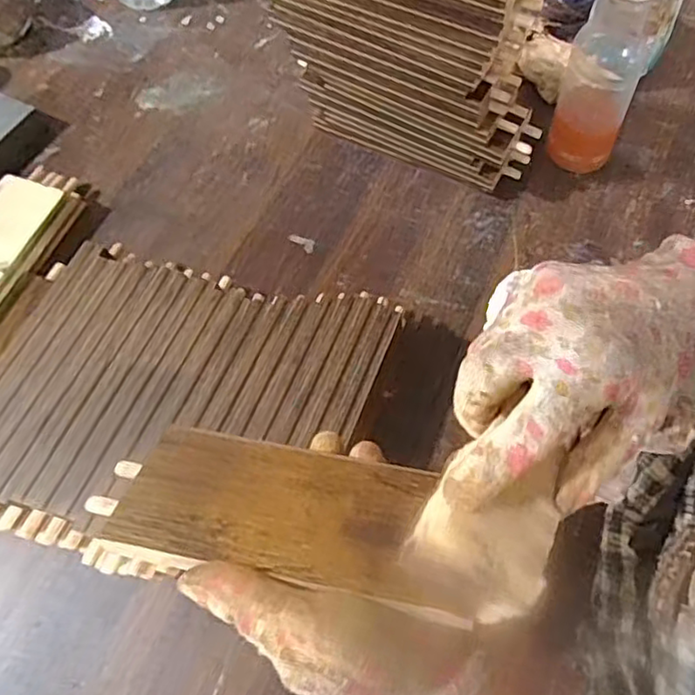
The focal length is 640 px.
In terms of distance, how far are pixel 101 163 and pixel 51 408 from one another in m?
0.26

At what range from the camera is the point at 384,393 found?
1.678 feet

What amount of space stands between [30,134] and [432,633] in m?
0.57

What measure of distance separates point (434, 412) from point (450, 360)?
0.04 m

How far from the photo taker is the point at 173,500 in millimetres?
338

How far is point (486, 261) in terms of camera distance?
553 millimetres

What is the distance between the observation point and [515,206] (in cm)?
57.0

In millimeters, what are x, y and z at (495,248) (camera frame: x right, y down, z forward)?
(136, -91, 557)

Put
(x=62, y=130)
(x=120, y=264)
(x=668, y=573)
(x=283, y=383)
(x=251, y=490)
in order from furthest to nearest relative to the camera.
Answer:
(x=62, y=130)
(x=120, y=264)
(x=283, y=383)
(x=251, y=490)
(x=668, y=573)

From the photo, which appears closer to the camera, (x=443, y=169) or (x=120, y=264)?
(x=120, y=264)

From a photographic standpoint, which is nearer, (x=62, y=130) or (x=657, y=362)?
(x=657, y=362)

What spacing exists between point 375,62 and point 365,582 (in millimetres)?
385

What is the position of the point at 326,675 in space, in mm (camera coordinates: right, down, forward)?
(-5, 131, 279)

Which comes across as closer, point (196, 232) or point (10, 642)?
point (10, 642)

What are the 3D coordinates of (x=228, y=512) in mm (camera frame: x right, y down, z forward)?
(-52, 76, 330)

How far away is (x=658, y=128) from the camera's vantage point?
23.18 inches

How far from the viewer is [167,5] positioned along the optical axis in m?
0.70

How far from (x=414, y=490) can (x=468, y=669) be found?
81 mm

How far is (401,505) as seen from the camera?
1.049ft

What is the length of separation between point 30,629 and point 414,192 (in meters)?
0.43

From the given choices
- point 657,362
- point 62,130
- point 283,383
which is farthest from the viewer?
point 62,130

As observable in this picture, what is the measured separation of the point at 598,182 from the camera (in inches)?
22.29

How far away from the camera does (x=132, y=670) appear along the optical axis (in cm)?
46.4
